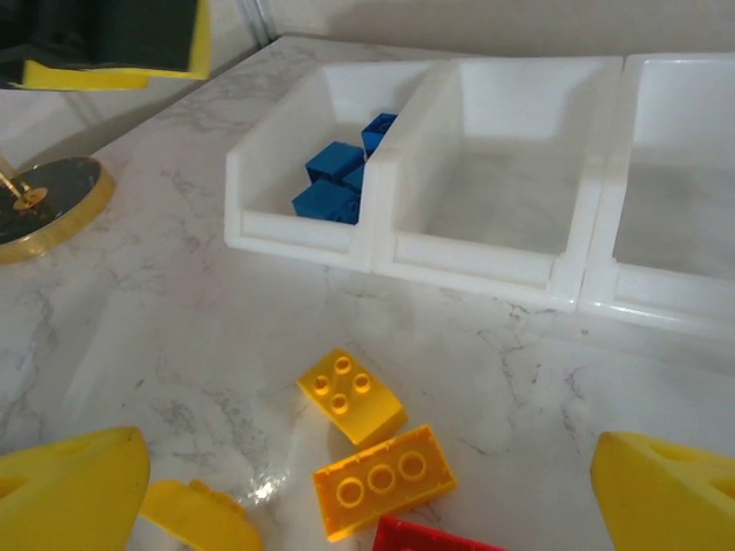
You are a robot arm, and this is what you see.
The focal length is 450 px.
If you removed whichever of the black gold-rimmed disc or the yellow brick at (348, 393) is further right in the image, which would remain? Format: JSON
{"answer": "the black gold-rimmed disc"}

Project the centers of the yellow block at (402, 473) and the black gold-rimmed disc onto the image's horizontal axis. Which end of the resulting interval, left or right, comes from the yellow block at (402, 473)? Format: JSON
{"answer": "right"}

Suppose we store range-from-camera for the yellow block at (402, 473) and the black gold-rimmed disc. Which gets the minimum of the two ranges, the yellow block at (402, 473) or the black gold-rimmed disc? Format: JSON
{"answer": "the yellow block"}

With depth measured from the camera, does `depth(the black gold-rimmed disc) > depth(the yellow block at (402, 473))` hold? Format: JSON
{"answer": "yes"}

